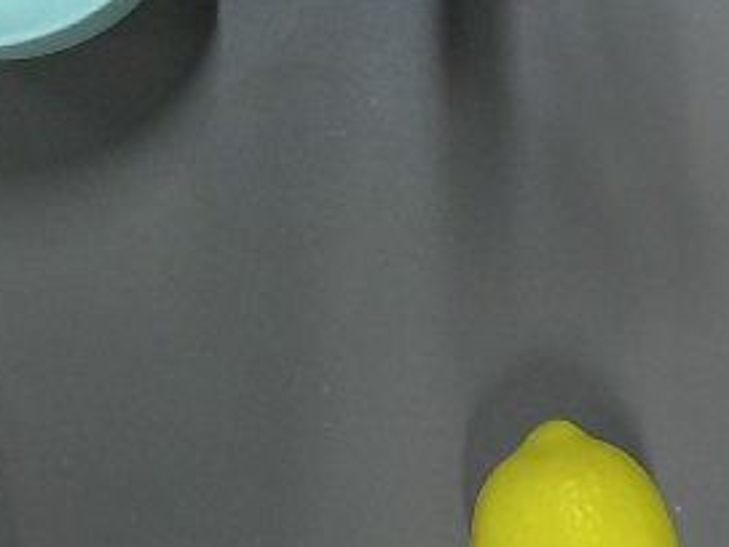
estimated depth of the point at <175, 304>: 43.0cm
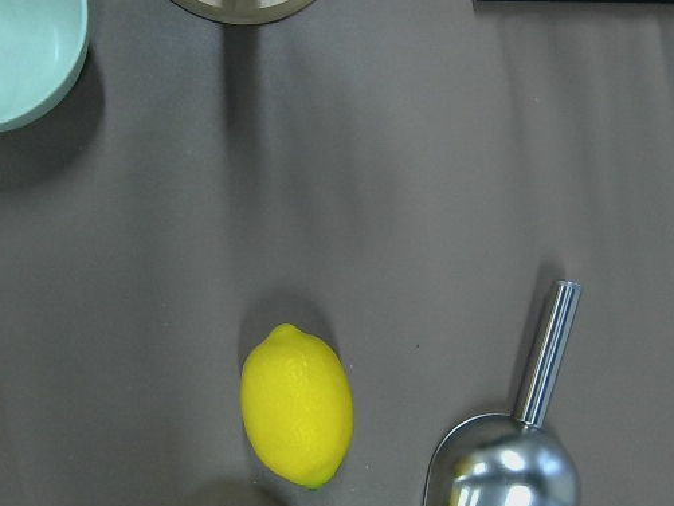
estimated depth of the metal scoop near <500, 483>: 38.3cm
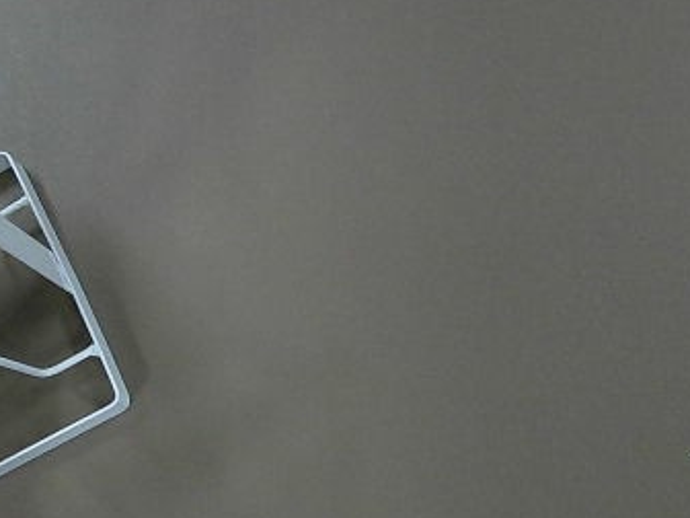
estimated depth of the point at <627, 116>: 40.8cm
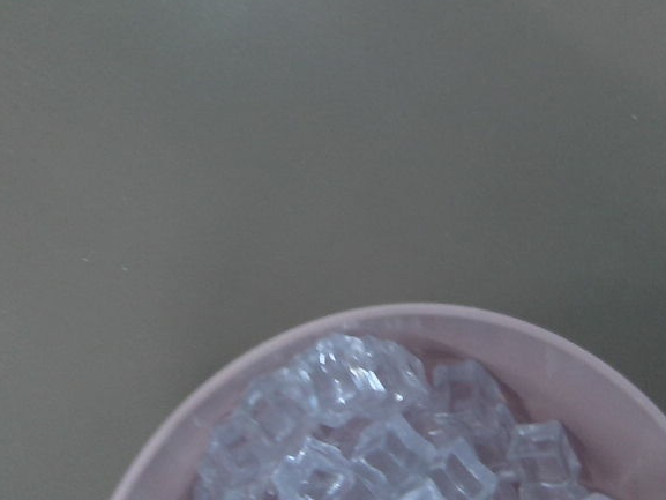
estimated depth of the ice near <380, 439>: 20.5cm
